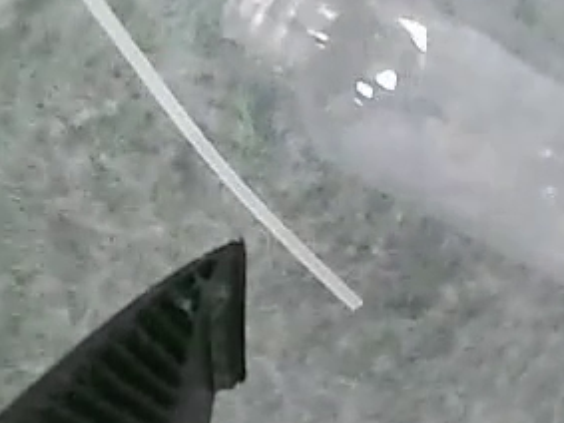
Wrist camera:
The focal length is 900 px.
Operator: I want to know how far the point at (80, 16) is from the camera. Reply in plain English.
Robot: Relative to the camera, the point at (80, 16) sits at a depth of 17.4 centimeters.
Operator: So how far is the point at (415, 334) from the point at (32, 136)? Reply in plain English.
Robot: The straight-line distance between the point at (415, 334) and the point at (32, 136) is 10.3 centimeters.
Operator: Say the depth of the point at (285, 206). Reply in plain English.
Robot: From the viewpoint of this photo, the point at (285, 206) is 20.2 centimeters away.
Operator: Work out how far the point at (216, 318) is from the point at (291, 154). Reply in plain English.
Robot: distance from the point at (216, 318) to the point at (291, 154) is roughly 8.4 centimeters
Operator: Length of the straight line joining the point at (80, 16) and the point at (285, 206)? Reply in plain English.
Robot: Taking depth into account, the point at (80, 16) and the point at (285, 206) are 6.0 centimeters apart.
